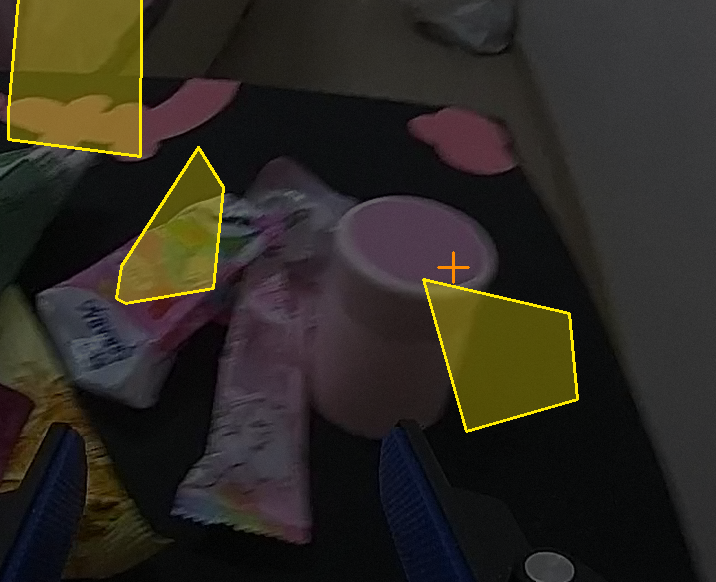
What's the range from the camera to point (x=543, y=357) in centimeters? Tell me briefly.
The camera sees point (x=543, y=357) at a depth of 27.6 cm.
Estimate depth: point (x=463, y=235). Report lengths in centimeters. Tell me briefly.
The distance from the camera to point (x=463, y=235) is 21.6 cm.
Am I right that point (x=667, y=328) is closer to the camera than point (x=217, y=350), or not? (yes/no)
No.
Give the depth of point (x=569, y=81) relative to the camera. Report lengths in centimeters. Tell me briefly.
The depth of point (x=569, y=81) is 127.3 cm.
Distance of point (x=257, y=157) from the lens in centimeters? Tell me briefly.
The z-distance from the camera to point (x=257, y=157) is 35.2 cm.
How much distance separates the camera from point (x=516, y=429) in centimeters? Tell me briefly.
The photo places point (x=516, y=429) at a depth of 24.5 cm.
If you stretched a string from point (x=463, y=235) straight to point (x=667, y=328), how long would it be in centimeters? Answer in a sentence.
Measured in 3D, the distance from point (x=463, y=235) to point (x=667, y=328) is 71.9 cm.
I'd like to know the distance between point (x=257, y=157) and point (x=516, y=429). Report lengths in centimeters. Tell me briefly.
Going straight from point (x=257, y=157) to point (x=516, y=429) covers 19.7 cm.
